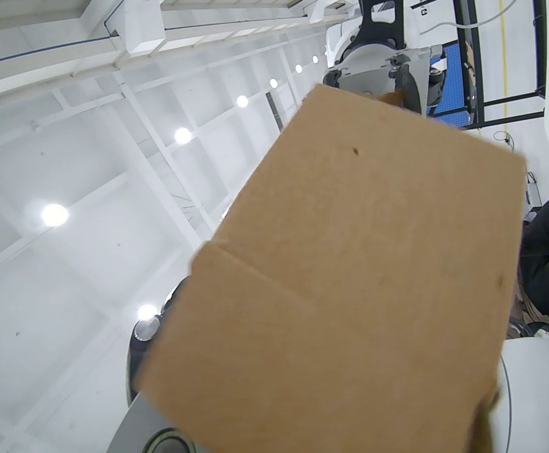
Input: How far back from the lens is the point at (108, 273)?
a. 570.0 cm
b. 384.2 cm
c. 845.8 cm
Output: b. 384.2 cm
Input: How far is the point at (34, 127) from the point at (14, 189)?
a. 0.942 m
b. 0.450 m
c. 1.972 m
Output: a. 0.942 m
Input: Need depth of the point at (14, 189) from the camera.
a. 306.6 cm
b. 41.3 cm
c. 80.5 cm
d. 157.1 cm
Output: a. 306.6 cm
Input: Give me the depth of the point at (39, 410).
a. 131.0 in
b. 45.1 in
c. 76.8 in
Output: a. 131.0 in
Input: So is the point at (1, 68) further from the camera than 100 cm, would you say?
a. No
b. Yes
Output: b. Yes
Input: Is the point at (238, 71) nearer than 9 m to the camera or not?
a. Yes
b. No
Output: a. Yes
